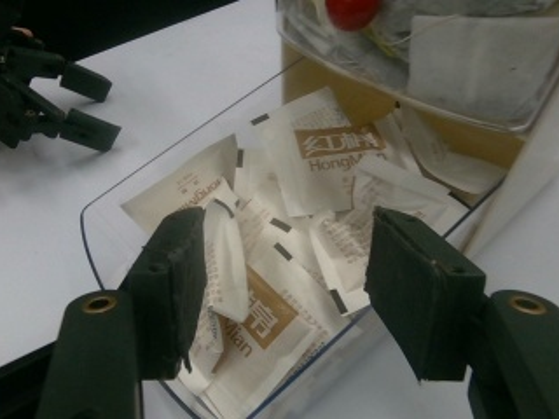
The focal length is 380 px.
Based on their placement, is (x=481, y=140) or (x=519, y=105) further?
(x=481, y=140)

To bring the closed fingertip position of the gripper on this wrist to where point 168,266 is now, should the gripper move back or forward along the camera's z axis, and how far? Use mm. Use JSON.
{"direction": "back", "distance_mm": 41}

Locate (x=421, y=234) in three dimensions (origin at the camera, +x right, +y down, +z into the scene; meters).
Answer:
(0.032, 0.006, 0.087)

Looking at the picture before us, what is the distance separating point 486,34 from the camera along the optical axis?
0.111 meters

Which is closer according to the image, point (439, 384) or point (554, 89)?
point (554, 89)

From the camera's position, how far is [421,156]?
18.5 centimetres

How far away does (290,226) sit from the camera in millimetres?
167

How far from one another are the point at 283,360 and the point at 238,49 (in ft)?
1.120

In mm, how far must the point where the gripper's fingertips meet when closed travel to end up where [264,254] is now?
52

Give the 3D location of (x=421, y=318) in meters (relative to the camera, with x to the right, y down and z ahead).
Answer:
(0.028, 0.022, 0.078)

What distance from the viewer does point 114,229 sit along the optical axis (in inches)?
7.39

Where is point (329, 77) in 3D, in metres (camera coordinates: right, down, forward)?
(0.027, -0.072, 0.209)

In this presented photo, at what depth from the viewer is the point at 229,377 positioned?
0.143m

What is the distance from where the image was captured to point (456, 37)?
11.6 cm

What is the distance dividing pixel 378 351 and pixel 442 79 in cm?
12.4

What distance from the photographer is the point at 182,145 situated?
18.2 cm

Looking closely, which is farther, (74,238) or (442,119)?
(74,238)

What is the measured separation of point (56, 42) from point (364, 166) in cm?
47.3

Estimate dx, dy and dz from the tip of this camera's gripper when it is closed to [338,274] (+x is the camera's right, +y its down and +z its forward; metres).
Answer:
(0.021, 0.019, 0.034)

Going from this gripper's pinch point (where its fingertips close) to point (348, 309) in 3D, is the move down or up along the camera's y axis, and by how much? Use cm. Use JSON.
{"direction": "down", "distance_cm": 3.0}

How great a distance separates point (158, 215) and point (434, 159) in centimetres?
13.8

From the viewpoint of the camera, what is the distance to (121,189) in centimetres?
17.4

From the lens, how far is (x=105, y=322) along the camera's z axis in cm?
6.1

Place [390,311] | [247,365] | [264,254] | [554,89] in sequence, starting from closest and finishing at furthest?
[390,311] → [554,89] → [247,365] → [264,254]

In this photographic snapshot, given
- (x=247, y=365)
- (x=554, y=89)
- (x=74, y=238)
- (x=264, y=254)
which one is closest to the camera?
(x=554, y=89)

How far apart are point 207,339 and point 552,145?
0.158 metres
